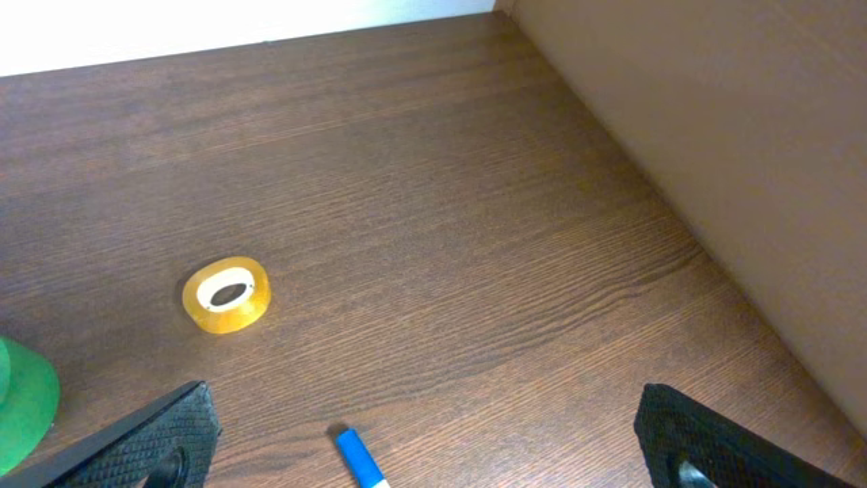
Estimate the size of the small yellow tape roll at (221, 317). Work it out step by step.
True span ≈ 5.3 cm
Edges: (211, 263), (243, 326)
Apparent span = √((243 − 211)² + (326 − 263)²) = 71 px
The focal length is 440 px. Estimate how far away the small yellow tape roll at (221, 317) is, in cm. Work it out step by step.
Depth = focal length × true span / apparent span = 440 × 5.3 / 71 = 32.8 cm
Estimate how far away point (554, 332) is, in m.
0.365
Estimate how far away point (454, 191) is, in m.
0.426
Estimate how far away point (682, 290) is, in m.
0.411
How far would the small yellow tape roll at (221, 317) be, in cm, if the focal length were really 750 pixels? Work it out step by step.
Depth = focal length × true span / apparent span = 750 × 5.3 / 71 = 56.0 cm
